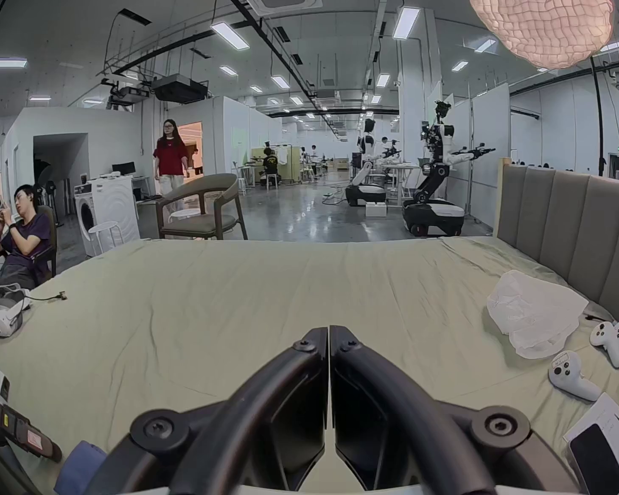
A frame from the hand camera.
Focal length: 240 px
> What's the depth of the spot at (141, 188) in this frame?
Approximately 637 centimetres
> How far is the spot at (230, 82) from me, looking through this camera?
Approximately 644 centimetres
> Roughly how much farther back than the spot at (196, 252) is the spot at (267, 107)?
Approximately 617 centimetres
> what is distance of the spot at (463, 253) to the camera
Approximately 79 centimetres
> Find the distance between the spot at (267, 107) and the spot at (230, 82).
Approximately 155 centimetres
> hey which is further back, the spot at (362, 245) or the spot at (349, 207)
The spot at (349, 207)
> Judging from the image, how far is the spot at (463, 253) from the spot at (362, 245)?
Approximately 41 centimetres
